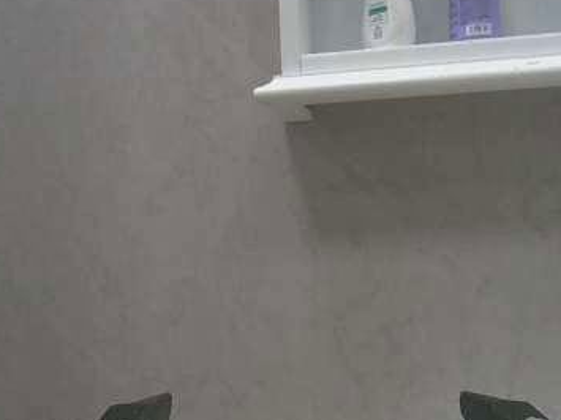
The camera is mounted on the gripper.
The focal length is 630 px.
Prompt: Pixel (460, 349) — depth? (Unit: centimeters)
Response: Around 62.7 cm.

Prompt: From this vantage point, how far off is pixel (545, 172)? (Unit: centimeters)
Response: Looks like 61.2 cm.

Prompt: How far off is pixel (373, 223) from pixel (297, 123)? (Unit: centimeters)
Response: Roughly 13.2 cm.

